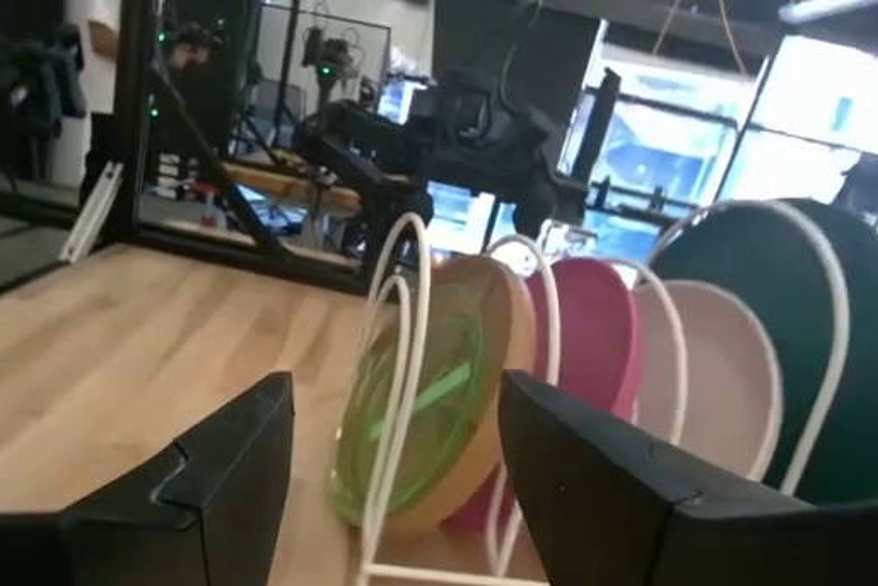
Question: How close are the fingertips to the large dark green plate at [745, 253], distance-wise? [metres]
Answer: About 0.347 m

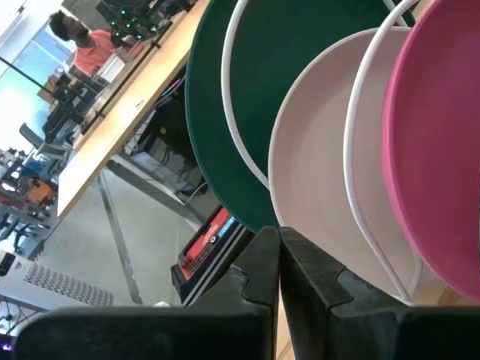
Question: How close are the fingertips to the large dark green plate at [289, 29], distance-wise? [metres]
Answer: About 0.181 m

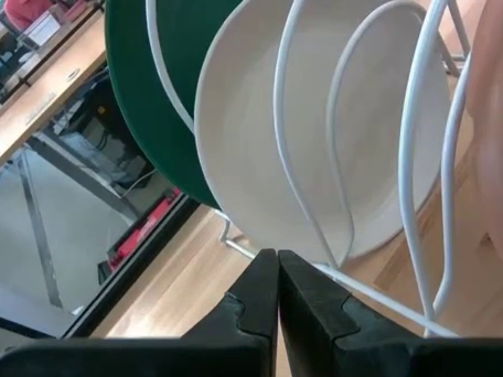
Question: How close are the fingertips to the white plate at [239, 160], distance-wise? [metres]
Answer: About 0.123 m

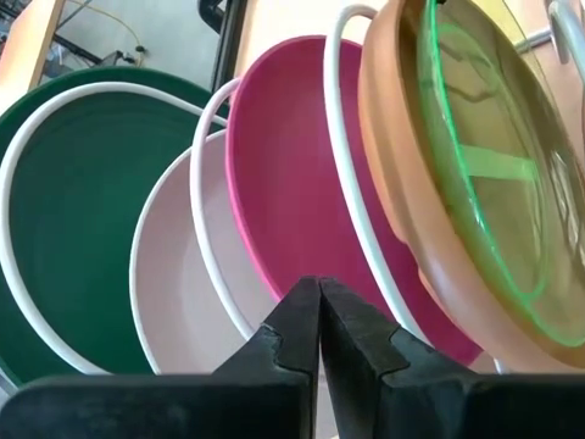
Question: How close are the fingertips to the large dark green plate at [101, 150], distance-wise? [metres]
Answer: About 0.172 m

